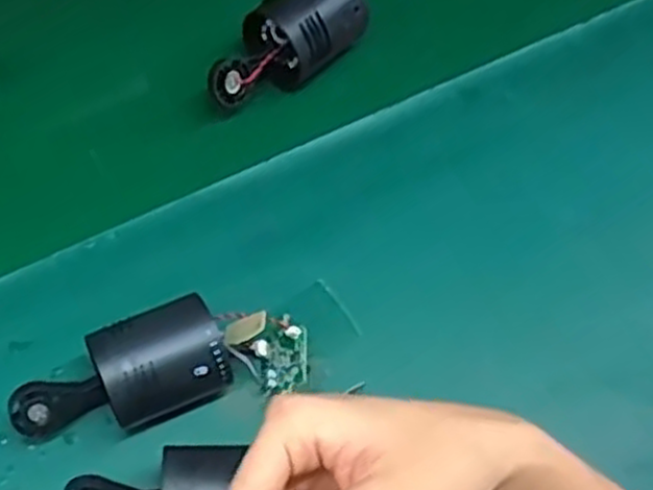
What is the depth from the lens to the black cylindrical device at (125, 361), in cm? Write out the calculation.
Opposite edges: (9, 420), (224, 334)
Real size across the view ≈ 12.3 cm
Size in pixels = √((224 − 9)² + (420 − 334)²) = 232 px
Focal length ≈ 820 px
Depth = focal length × real size ÷ size in pixels = 820 × 12.3 ÷ 232 = 43.5 cm
